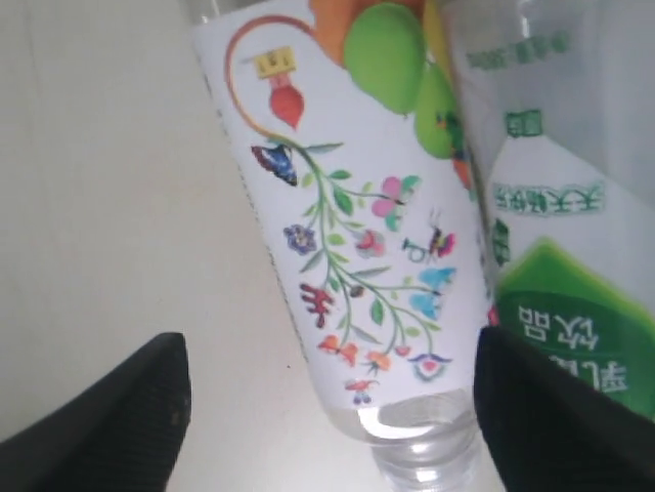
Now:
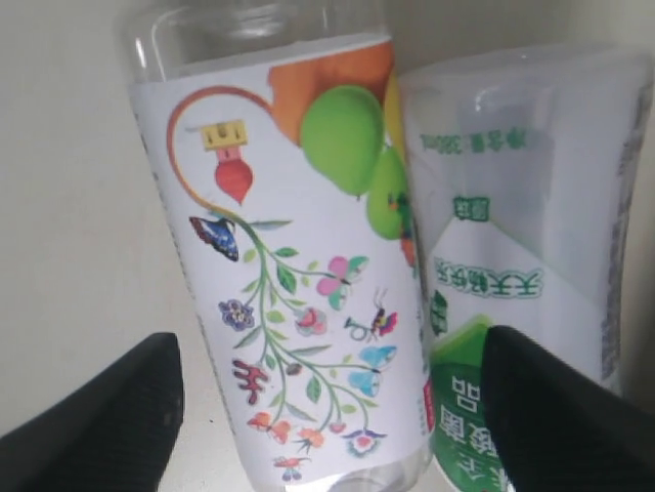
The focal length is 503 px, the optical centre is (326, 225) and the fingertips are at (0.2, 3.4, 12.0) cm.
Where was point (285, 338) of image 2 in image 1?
[346, 261]
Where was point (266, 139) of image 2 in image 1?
[313, 64]
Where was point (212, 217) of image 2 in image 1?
[271, 145]
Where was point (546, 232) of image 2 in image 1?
[602, 140]
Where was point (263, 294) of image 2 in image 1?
[323, 218]
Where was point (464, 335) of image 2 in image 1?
[527, 261]
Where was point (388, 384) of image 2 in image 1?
[450, 307]
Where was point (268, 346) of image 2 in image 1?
[331, 269]
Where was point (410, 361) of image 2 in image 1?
[472, 284]
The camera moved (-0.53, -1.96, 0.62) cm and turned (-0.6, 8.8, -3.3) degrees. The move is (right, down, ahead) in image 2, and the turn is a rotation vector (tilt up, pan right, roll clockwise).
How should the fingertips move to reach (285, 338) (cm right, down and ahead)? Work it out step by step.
Same point in image 1: (346, 261)
Lens distortion: small
Without the rotation = (346, 261) rotated by (0.6, -8.8, 3.3) degrees = (267, 255)
Disparity in y = 255 − 338 = -83 px
Pixels from centre = 255 − 225 = 30 px
Depth = (focal length × move down − pixels from centre × move ahead) ÷ disparity = (503 × (-1.96) − 30 × 0.62) ÷ (-83) = (-985.88 − 18.6) ÷ (-83) = -1004.48 ÷ (-83) = 12.1 cm
Right of the camera = (x − centre x) × depth ÷ focal length = (285 − 326) × 12.1 ÷ 503 = -1.0 cm
Down from the camera = (y − centre y) × depth ÷ focal length = (338 − 225) × 12.1 ÷ 503 = 2.7 cm
From the fingertips = (right, down, depth) − fingertips = (-1.0, 2.7, 12.1) − (0.2, 3.4, 12.0) = (-1.2, -0.7, 0.1) cm
Would closing now pinch that exact spot? yes
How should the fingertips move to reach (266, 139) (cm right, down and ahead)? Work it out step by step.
Same point in image 1: (313, 64)
Lens distortion: small
Without the rotation = (313, 64) rotated by (0.6, -8.8, 3.3) degrees = (244, 53)
Disparity in y = 53 − 139 = -86 px
Pixels from centre = 53 − 225 = -172 px
Depth = (focal length × move down − pixels from centre × move ahead) ÷ disparity = (503 × (-1.96) − (-172) × 0.62) ÷ (-86) = (-985.88 − (-106.64)) ÷ (-86) = -879.24 ÷ (-86) = 10.2 cm
Right of the camera = (x − centre x) × depth ÷ focal length = (266 − 326) × 10.2 ÷ 503 = -1.2 cm
Down from the camera = (y − centre y) × depth ÷ focal length = (139 − 225) × 10.2 ÷ 503 = -1.7 cm
From the fingertips = (right, down, depth) − fingertips = (-1.2, -1.7, 10.2) − (0.2, 3.4, 12.0) = (-1.4, -5.1, -1.8) cm
Would closing now pinch that exact spot? no
